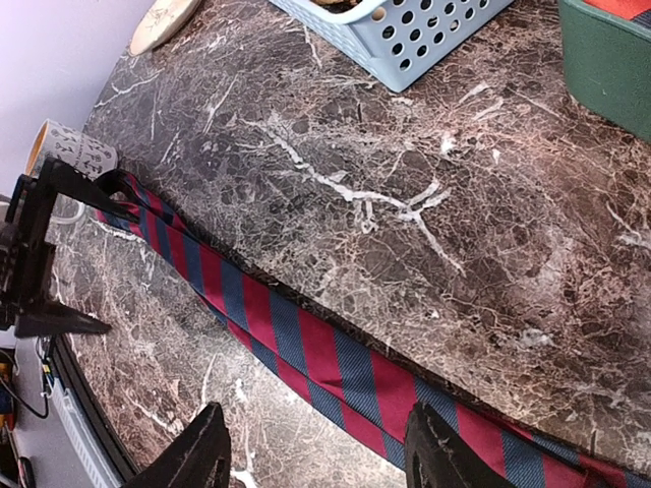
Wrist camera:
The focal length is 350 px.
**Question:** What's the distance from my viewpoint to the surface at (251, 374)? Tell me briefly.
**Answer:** 23.0 centimetres from the camera.

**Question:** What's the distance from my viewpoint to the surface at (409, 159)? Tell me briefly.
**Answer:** 20.4 centimetres from the camera.

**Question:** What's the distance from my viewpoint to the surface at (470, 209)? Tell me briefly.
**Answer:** 17.8 centimetres from the camera.

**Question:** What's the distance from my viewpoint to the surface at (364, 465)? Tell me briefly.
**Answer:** 17.5 centimetres from the camera.

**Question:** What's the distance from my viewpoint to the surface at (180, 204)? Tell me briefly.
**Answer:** 31.7 centimetres from the camera.

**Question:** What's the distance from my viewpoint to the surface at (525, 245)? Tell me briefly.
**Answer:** 15.9 centimetres from the camera.

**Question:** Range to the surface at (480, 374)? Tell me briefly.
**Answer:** It's 15.7 centimetres away.

